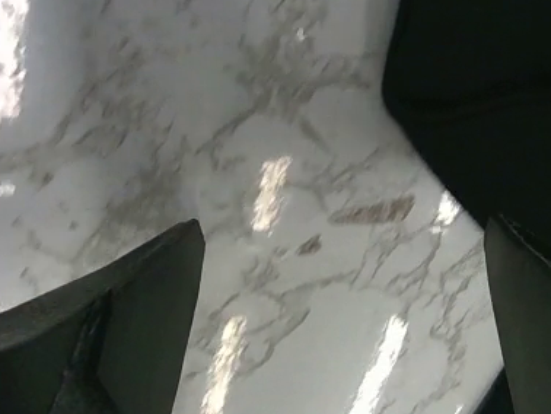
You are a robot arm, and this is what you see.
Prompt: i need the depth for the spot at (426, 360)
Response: Somewhere near 8.2 in.

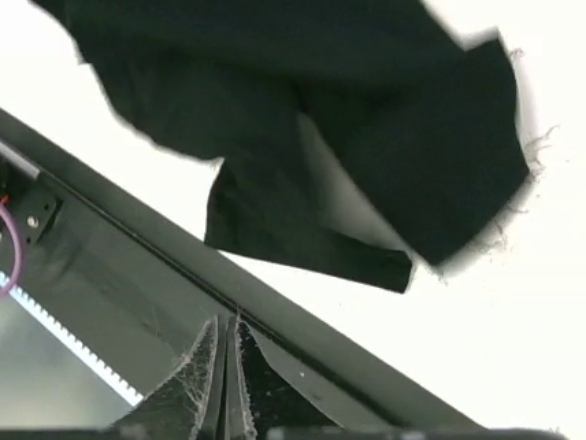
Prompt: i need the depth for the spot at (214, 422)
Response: Somewhere near 3.2 in.

